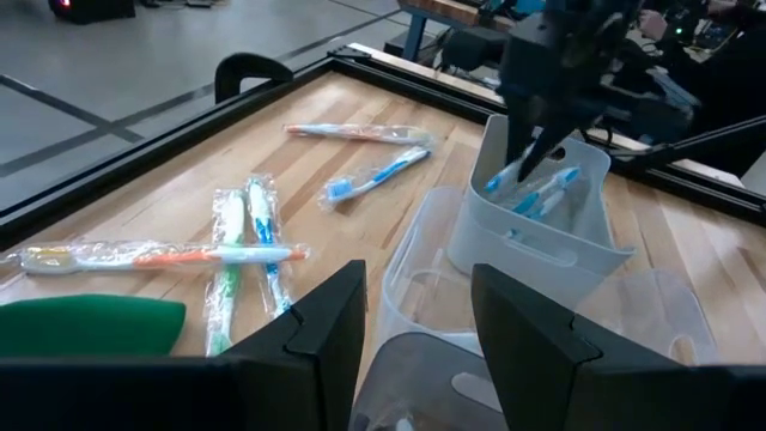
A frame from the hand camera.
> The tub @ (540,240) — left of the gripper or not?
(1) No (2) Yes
1
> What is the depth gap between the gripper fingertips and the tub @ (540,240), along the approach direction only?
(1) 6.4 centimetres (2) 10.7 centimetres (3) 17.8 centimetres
3
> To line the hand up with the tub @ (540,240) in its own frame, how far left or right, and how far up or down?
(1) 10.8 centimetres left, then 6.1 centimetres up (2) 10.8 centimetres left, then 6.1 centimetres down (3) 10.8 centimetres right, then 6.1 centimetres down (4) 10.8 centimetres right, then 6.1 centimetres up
3
